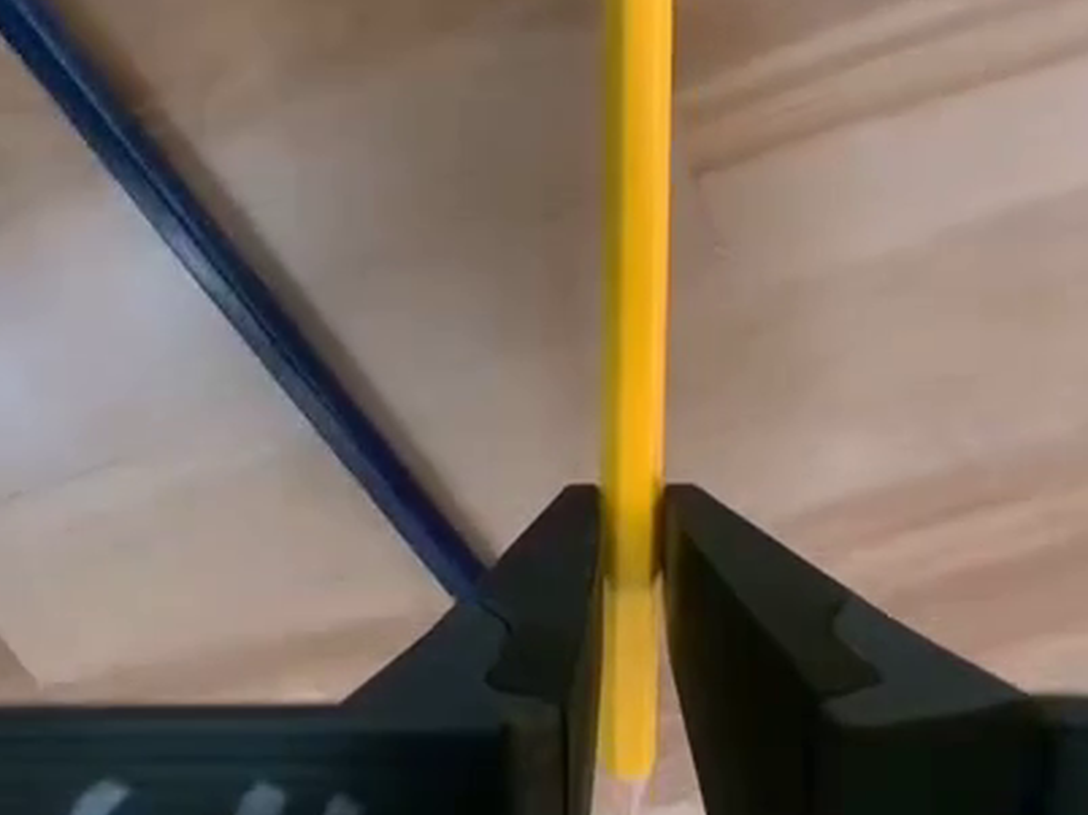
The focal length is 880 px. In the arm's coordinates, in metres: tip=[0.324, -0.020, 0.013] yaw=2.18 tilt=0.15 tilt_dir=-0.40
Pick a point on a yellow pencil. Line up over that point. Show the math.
Yellow pencil: at (634, 586)
Spot straight below the gripper: (648, 429)
Offset right in the picture ≈ 0.000 m
Offset up in the picture ≈ -0.004 m
Picture right, in the arm's axes = (cos(yaw), sin(yaw)) = (cos(2.18), sin(2.18)) = (-0.572, 0.820)
Picture up, in the arm's axes = (-sin(yaw), cos(yaw)) = (-0.820, -0.572)
Move = offset right × picture right + offset up × picture up = 0.000 × (-0.572, 0.820) + (-0.004) × (-0.820, -0.572) = (0.003, 0.002) m
Goal = tip + move = (0.324, -0.020) + (0.003, 0.002) = (0.327, -0.018) m
Distance to move = √(0.003² + 0.002²) = 0.004 m
Lined up before moving (within 0.02 m)? 0.004 < 0.02, so yes
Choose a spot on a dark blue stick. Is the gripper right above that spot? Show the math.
Dark blue stick: at (74, 98)
Spot straight below the gripper: (648, 429)
Offset right in the picture ≈ -0.076 m
Offset up in the picture ≈ 0.047 m
Picture right, in the arm's axes = (cos(yaw), sin(yaw)) = (cos(2.18), sin(2.18)) = (-0.572, 0.820)
Picture up, in the arm's axes = (-sin(yaw), cos(yaw)) = (-0.820, -0.572)
Move = offset right × picture right + offset up × picture up = -0.076 × (-0.572, 0.820) + 0.047 × (-0.820, -0.572) = (0.005, -0.089) m
Goal = tip + move = (0.324, -0.020) + (0.005, -0.089) = (0.329, -0.109) m
Distance to move = √(0.005² + (-0.089)²) = 0.089 m
Lined up (within 0.02 m)? 0.089 ≥ 0.02, so no
